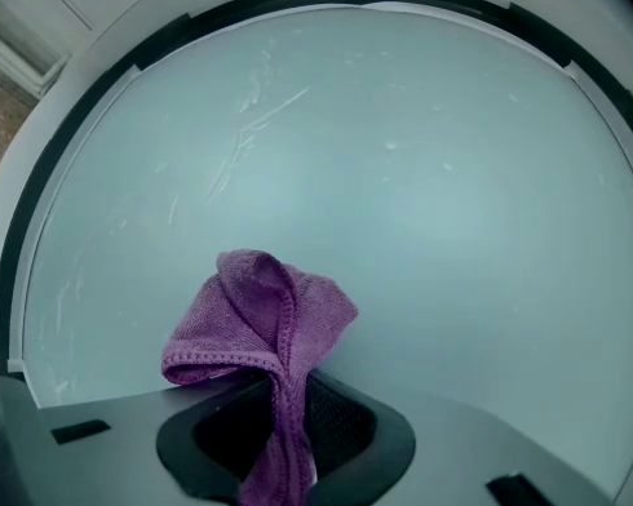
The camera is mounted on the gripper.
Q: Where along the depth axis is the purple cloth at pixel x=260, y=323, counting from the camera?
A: Somewhere near 4 inches.
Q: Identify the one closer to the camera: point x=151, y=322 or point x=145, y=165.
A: It's point x=151, y=322.
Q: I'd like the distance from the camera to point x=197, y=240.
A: 6 inches, roughly.
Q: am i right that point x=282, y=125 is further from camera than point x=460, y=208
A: yes
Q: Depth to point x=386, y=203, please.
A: I'd say 5 inches.
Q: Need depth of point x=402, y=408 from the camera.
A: Close to 4 inches.
